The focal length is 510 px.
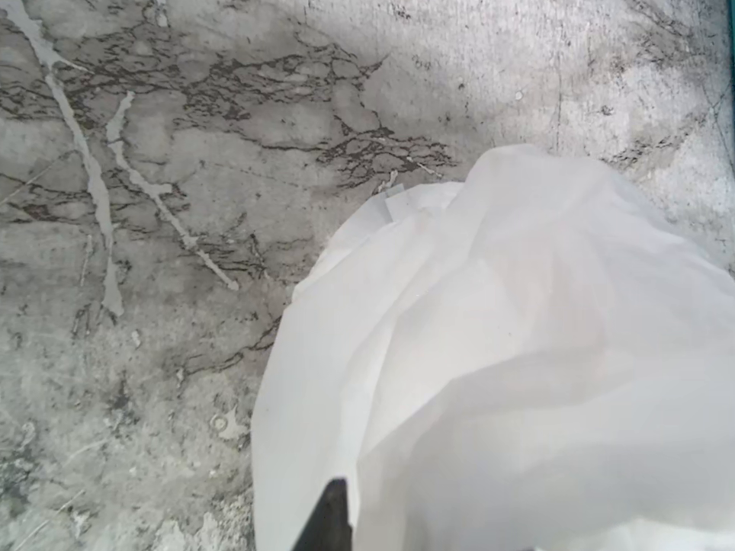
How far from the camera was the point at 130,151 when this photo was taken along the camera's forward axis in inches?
7.38

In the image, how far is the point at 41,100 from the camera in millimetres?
178

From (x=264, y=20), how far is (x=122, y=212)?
0.300ft

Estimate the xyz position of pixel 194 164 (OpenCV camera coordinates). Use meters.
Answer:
(-0.065, -0.040, 0.195)

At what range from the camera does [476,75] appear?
0.798 feet

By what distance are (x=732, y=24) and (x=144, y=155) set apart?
38.3 cm

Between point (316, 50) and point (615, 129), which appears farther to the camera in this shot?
point (615, 129)

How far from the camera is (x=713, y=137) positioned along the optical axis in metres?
0.309

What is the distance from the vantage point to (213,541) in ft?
0.636

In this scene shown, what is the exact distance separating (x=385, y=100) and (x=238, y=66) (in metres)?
0.065

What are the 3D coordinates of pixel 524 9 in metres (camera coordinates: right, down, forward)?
(0.085, -0.134, 0.257)

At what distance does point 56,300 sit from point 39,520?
0.063m

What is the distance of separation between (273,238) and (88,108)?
7.8 centimetres

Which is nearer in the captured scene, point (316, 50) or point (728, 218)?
point (316, 50)

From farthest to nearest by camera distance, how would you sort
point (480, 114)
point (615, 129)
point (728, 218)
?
point (728, 218), point (615, 129), point (480, 114)

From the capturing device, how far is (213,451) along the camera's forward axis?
0.195m

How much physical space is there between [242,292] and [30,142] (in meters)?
0.085

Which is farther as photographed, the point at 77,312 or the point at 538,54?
the point at 538,54

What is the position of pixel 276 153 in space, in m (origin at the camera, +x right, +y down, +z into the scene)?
(-0.036, -0.047, 0.206)

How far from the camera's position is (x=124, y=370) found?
0.185 metres

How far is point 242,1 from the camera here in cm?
20.4

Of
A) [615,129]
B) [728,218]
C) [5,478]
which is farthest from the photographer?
[728,218]

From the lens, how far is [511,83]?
0.251 metres
